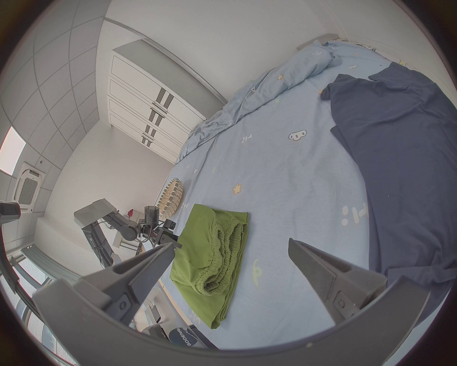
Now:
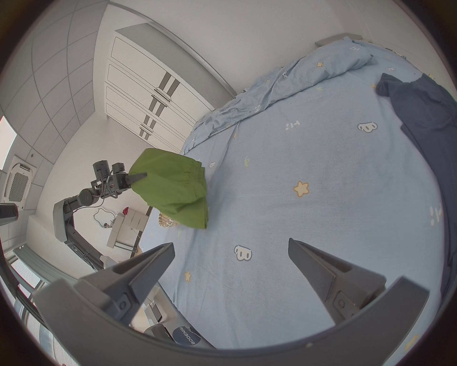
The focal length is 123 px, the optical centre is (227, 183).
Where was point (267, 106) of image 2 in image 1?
[238, 120]
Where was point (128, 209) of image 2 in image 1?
[132, 211]
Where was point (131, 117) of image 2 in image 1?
[134, 127]
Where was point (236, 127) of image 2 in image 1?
[215, 139]
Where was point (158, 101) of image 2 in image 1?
[156, 113]
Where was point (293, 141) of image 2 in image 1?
[243, 152]
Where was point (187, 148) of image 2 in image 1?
[182, 155]
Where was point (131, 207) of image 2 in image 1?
[135, 209]
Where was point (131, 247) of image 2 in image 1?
[136, 247]
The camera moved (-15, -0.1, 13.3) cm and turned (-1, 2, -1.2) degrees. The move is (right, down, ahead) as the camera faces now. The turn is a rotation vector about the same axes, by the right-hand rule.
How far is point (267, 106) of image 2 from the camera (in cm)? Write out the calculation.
Match in image 1: (238, 120)
Lens distortion: too large to triangulate
Depth by eye ≈ 52.2 cm
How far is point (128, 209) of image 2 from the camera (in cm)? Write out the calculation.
Match in image 1: (132, 211)
Lens distortion: too large to triangulate
Depth by eye ≈ 245.6 cm
